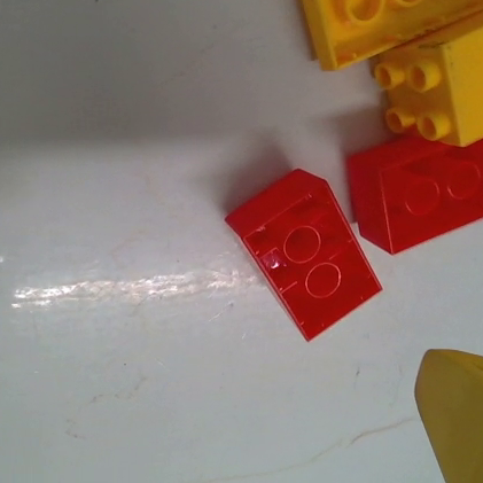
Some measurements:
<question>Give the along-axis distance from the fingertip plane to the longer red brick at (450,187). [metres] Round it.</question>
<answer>0.07 m</answer>
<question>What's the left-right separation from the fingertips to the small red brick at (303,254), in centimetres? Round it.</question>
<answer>4 cm right</answer>
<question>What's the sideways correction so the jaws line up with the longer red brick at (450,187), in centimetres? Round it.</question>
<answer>9 cm right</answer>
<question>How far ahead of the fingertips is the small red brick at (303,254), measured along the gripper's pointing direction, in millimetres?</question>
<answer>54 mm</answer>
